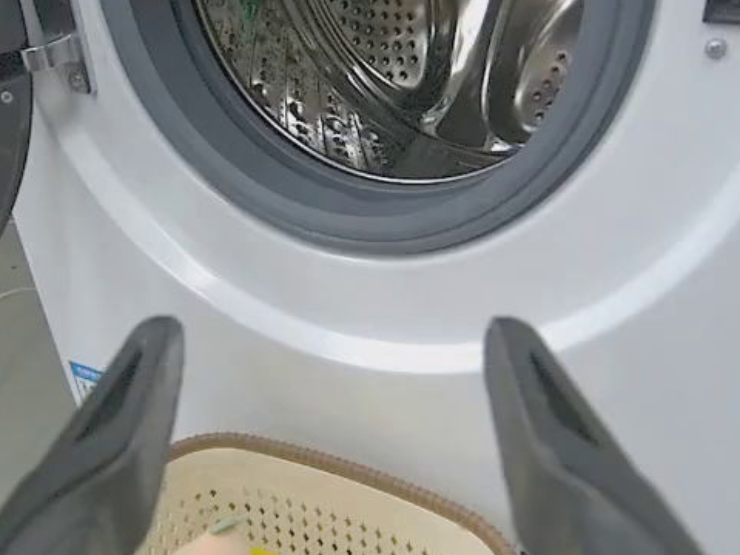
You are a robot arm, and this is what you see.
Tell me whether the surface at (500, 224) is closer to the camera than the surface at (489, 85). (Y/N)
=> Y
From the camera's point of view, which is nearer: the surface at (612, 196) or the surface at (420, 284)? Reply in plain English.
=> It looks like the surface at (612, 196) is nearer.
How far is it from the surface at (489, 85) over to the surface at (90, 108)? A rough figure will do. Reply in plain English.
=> Around 43 cm, point to point.
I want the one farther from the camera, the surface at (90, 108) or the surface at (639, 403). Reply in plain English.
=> My answer is the surface at (90, 108).
